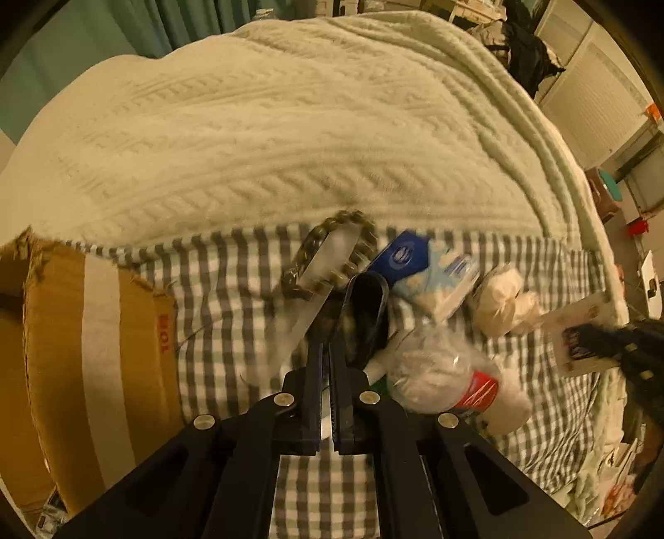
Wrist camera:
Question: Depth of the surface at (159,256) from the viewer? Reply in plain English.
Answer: It's about 7.2 inches away.

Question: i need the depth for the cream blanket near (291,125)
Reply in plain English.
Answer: Maybe 8.2 inches.

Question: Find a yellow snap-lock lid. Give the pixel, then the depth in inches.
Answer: This image doesn't seem to have a yellow snap-lock lid in it.

